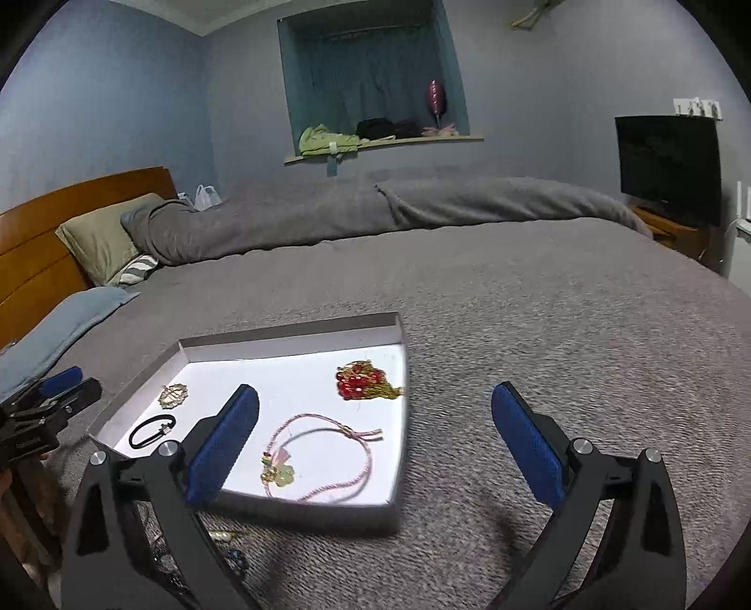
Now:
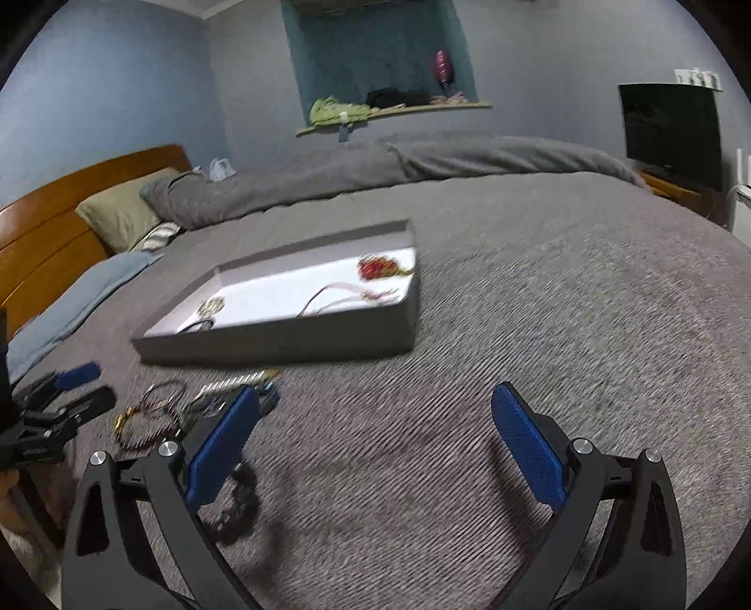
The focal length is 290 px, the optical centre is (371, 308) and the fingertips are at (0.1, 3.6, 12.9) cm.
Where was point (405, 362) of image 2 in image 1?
[389, 552]
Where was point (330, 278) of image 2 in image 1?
[305, 384]
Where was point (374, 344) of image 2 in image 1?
[353, 529]
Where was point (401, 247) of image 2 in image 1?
[389, 343]
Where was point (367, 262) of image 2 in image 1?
[348, 376]
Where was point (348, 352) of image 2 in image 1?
[323, 527]
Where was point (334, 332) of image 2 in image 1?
[304, 516]
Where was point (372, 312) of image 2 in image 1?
[351, 509]
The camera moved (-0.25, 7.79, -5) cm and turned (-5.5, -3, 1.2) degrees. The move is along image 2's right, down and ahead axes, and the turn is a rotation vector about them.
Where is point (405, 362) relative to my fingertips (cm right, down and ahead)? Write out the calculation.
Same point in image 1: (389, 552)
Lens distortion: too large to triangulate
Depth ≈ 16.8 cm
Right of the camera = (x - centre x) · depth / focal length = (405 - 371) · 16.8 / 290 = 2.0 cm
Down from the camera = (y - centre y) · depth / focal length = (362 - 308) · 16.8 / 290 = 3.1 cm
From the fingertips = (right, down, depth) - fingertips = (2.0, 3.1, 16.8) - (0.1, 3.6, 12.9) = (1.9, -0.5, 3.9) cm
Is that point where the fingertips would close? no
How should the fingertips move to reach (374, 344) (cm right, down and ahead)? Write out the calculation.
Same point in image 1: (353, 529)
Lens distortion: too large to triangulate
Depth ≈ 17.6 cm
Right of the camera = (x - centre x) · depth / focal length = (374 - 371) · 17.6 / 290 = 0.2 cm
Down from the camera = (y - centre y) · depth / focal length = (344 - 308) · 17.6 / 290 = 2.2 cm
From the fingertips = (right, down, depth) - fingertips = (0.2, 2.2, 17.6) - (0.1, 3.6, 12.9) = (0.1, -1.4, 4.7) cm
Is that point where the fingertips would close? no
